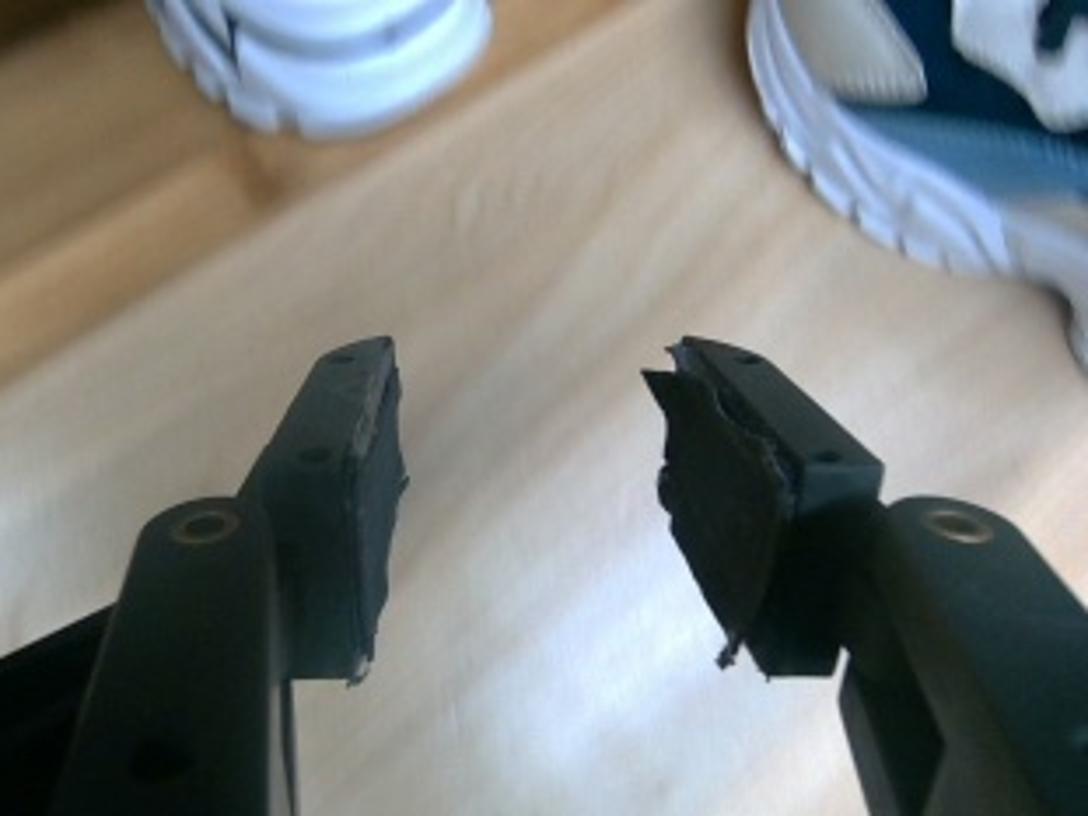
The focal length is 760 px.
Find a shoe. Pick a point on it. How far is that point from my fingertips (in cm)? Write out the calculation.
Where the fingertips would meet: pixel (520, 387), depth ≈ 10.8 cm
Shoe: pixel (323, 68), depth ≈ 18.1 cm
Ahead = object depth - fingertip depth = 18.1 - 10.8 = 7.3 cm
Right of the fingertips ≈ -4.4 cm
Down from the fingertips ≈ -8.0 cm
Total distance = √(ahead² + right² + down²) = √(7.3² + (-4.4)² + (-8.0)²) = 11.7 cm
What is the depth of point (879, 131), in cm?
20.9
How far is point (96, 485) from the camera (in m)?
0.188
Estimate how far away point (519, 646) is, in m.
0.194
